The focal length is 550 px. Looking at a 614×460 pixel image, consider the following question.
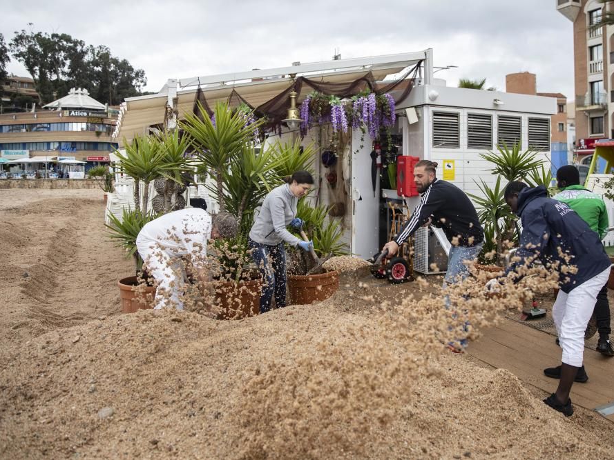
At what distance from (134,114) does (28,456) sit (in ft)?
25.6

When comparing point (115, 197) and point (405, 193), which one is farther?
point (115, 197)

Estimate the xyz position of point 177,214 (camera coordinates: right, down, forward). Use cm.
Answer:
(-128, -16, 546)

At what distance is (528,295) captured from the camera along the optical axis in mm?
3346

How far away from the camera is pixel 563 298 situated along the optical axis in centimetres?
440

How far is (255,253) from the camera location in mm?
6090

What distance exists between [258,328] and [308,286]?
1984mm

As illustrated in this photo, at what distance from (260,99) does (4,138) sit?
76.6 metres

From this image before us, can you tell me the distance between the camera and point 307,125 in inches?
355

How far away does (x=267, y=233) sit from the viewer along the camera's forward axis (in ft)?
19.8

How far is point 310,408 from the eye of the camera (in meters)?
3.12

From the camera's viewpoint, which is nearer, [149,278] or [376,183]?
[149,278]

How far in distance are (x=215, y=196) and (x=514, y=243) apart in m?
4.33

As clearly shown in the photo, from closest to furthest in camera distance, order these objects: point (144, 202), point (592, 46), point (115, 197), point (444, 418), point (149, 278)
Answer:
point (444, 418) → point (149, 278) → point (144, 202) → point (115, 197) → point (592, 46)

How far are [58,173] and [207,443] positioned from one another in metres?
64.8

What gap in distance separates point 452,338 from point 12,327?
4.59m

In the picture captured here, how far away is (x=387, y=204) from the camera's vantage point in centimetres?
944

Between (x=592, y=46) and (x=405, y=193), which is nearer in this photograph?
(x=405, y=193)

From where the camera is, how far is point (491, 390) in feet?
12.8

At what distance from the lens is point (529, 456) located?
10.4 feet

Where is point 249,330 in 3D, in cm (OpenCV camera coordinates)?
(-48, 85, 470)

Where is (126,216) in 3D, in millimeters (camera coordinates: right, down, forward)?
(-2135, -164, 6589)

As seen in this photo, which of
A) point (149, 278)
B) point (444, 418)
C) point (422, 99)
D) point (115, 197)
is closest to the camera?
point (444, 418)
